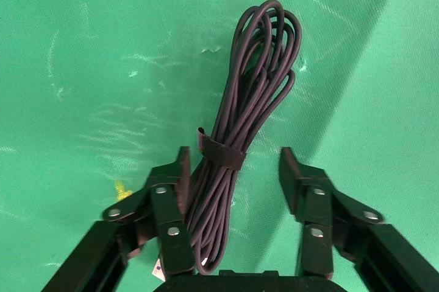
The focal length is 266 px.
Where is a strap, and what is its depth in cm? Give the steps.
Pixel: (221, 152)
Edge pixels: (198, 140), (241, 165)
Apparent size = sqrt((241 - 198)^2 + (165 - 140)^2) = 50 px
Physical size ≈ 2.9 cm
Distance = focal length * physical size / apparent size = 266 * 2.9 / 50 = 15.4 cm
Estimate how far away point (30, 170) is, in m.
0.173
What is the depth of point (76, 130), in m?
0.170
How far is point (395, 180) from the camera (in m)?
0.185
